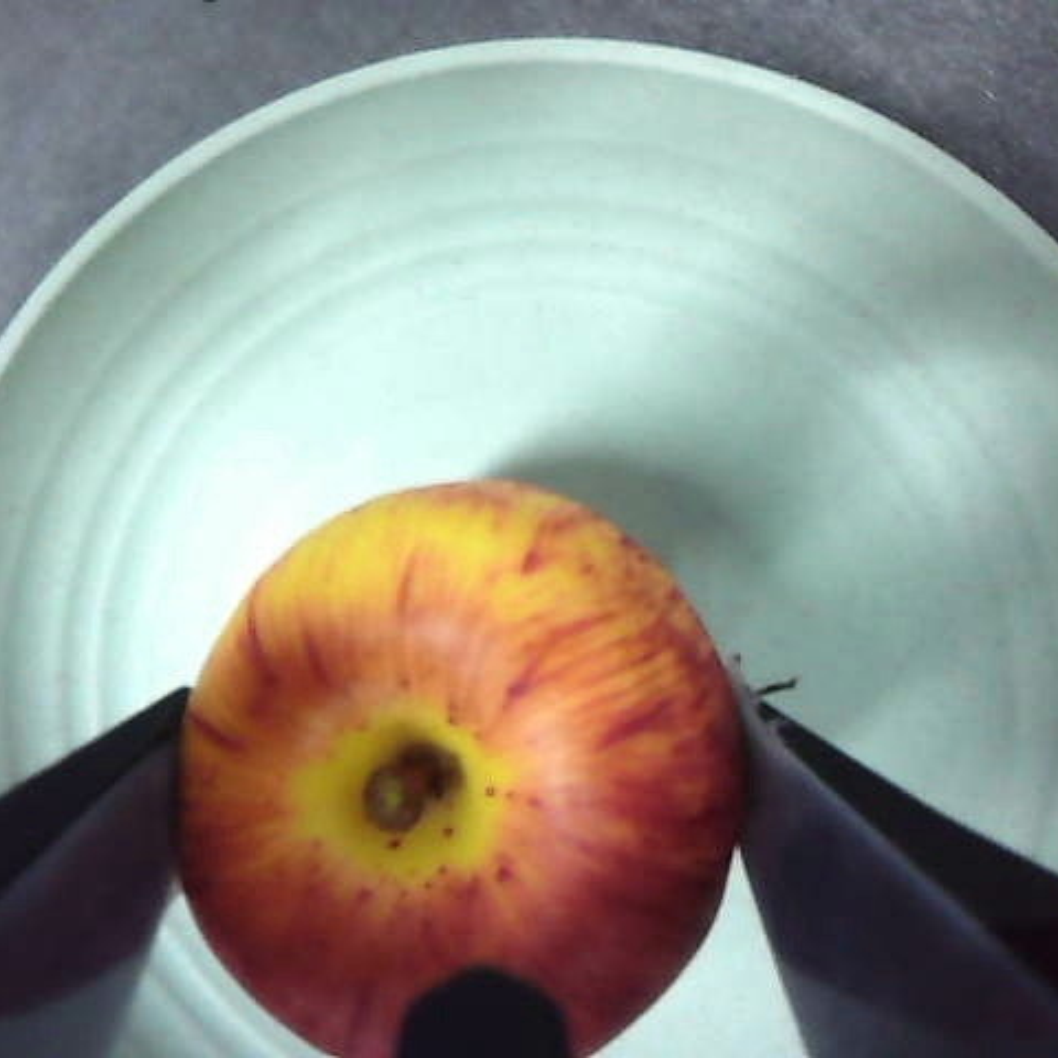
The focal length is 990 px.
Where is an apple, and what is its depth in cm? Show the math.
Position in the image: (461, 743)
Edge pixels: (182, 774), (742, 762)
Span in pixels = √((742 − 182)² + (774 − 762)²) = 560 px
Actual span ≈ 6.2 cm
Distance = focal length × actual span ÷ span in pixels = 990 × 6.2 ÷ 560 = 11.0 cm
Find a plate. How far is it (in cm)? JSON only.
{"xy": [662, 285], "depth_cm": 15.8}
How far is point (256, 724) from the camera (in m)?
0.108
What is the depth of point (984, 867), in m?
0.088
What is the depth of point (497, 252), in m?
0.161
